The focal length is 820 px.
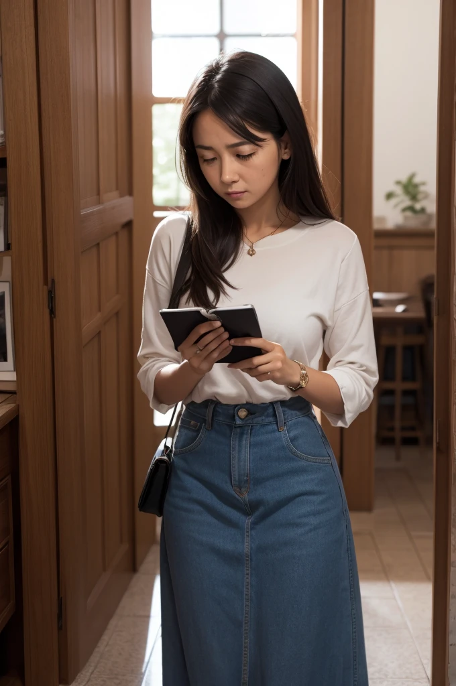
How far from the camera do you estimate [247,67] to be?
5.65ft

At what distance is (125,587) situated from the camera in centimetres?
332

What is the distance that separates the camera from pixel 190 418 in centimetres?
184

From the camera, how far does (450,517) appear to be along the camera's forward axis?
2197 millimetres

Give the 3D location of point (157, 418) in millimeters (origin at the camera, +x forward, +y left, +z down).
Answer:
(4152, 354, 381)

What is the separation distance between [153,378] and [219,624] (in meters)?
0.55

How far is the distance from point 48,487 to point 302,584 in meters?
0.99

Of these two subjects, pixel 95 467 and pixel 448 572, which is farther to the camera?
pixel 95 467

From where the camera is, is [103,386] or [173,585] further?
[103,386]

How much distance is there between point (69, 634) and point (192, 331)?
4.57ft

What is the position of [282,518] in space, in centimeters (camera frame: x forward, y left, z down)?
(174, -12, 37)

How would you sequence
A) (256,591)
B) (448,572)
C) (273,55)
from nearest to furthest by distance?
(256,591) < (448,572) < (273,55)

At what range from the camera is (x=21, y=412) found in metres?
2.41

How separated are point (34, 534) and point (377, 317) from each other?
2857mm

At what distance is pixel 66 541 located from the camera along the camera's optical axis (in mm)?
2500

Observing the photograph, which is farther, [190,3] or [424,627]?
[190,3]

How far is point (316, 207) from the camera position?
6.19ft

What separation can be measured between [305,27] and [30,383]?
2299mm

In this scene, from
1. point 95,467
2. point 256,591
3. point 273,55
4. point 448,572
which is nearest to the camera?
point 256,591

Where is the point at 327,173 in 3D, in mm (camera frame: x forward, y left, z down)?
(3734, -452, -769)

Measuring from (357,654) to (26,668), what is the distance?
1159 millimetres

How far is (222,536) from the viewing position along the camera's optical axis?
1.76 m

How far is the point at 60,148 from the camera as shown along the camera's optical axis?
91.7 inches
